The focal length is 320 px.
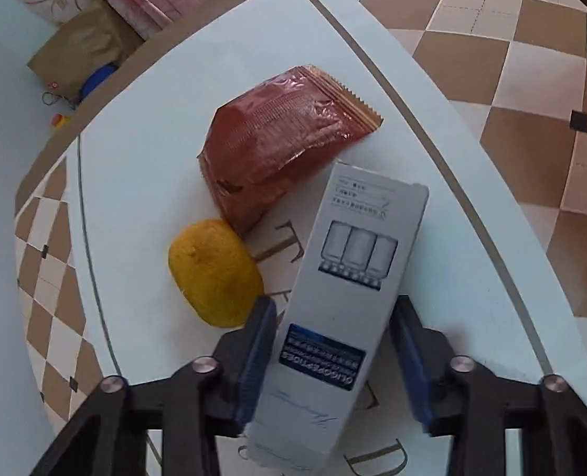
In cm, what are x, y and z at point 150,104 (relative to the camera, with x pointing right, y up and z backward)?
(-10.6, 9.4, -20.3)

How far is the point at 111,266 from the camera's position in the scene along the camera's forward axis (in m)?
0.191

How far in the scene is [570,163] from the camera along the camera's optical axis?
0.349ft

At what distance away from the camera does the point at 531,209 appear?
112 mm

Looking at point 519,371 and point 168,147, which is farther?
point 168,147

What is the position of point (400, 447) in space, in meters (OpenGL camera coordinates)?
(0.045, -0.096, -0.117)

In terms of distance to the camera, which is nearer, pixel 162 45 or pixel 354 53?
pixel 354 53

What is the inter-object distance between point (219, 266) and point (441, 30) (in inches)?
6.64

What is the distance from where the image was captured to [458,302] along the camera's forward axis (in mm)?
119

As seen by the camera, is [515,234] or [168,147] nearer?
[515,234]

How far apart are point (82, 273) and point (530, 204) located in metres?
0.281

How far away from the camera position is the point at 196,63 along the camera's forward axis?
0.194 meters

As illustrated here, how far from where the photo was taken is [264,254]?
152 millimetres

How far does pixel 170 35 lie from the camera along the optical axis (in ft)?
0.700

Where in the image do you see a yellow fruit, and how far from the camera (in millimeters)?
[214, 272], 132 millimeters

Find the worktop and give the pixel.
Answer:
[466,273]

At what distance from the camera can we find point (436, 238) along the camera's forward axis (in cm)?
12.6

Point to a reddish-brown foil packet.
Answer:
(278, 131)

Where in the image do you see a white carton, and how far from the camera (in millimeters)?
(349, 309), 100 millimeters

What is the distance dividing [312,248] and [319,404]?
0.179ft

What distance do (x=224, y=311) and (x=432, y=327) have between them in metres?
0.089
